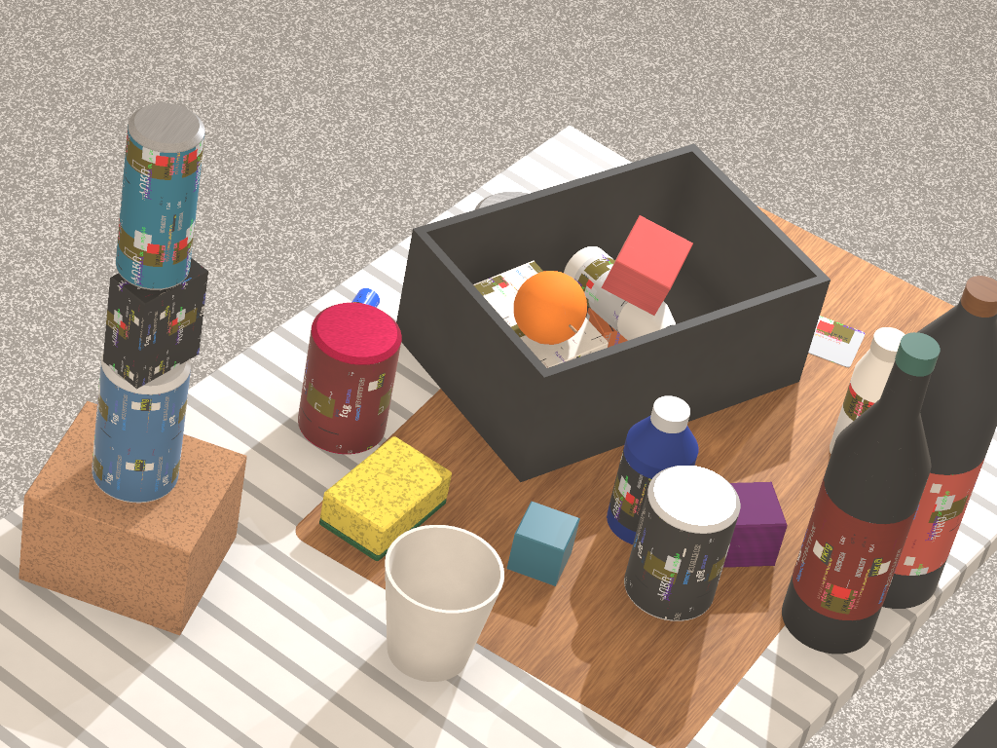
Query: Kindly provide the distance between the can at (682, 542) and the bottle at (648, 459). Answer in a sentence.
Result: I get 0.09 metres.
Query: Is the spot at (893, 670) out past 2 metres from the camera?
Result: Yes
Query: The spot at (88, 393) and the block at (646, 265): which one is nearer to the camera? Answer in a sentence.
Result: The block at (646, 265) is the nearer one.
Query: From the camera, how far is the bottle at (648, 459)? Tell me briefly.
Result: About 2.34 metres.
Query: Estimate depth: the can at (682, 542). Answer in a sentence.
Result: The depth is 2.28 metres.
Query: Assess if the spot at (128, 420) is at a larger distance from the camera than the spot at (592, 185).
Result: No
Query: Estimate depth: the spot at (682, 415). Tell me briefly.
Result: Close to 2.33 metres.
